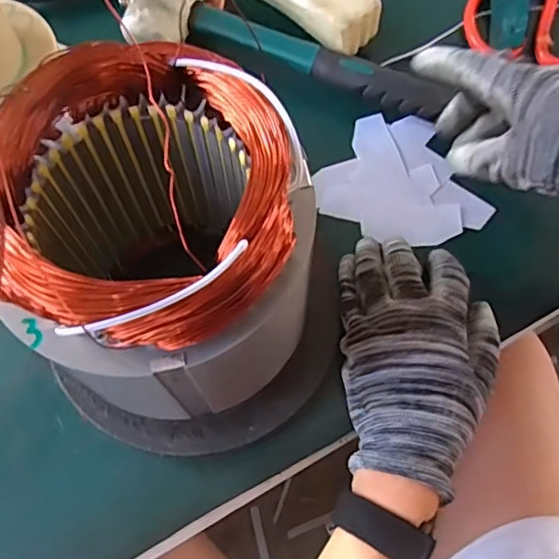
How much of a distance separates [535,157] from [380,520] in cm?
22.3

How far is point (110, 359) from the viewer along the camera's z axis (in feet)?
0.801

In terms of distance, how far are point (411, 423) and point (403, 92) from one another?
0.242 metres

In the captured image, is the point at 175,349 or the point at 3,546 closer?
the point at 175,349

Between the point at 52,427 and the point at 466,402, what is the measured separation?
26.3cm

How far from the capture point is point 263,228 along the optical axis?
0.822 feet

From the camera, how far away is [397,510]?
316 millimetres

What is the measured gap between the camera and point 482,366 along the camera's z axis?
0.363 metres

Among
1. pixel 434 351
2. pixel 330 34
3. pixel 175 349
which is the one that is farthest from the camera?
pixel 330 34

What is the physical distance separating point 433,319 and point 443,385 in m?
0.040

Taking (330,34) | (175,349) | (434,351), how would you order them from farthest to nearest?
(330,34), (434,351), (175,349)

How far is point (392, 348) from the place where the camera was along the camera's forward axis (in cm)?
35.1

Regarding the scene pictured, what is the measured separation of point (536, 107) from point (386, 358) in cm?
16.2

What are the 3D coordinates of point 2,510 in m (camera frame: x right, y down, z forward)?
(-0.180, 0.151, 0.354)

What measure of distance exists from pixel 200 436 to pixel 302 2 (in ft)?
1.065

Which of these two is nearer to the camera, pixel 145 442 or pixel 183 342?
pixel 183 342

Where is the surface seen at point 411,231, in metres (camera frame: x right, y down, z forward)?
(0.092, -0.030, 0.424)

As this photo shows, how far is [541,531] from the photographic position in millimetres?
473

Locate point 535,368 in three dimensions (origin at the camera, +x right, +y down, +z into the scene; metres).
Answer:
(0.246, 0.090, 0.566)

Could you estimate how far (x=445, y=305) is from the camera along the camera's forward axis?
35.6cm

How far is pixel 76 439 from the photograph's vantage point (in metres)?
0.365

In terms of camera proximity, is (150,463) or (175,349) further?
(150,463)

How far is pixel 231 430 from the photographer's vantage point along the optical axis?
1.154ft
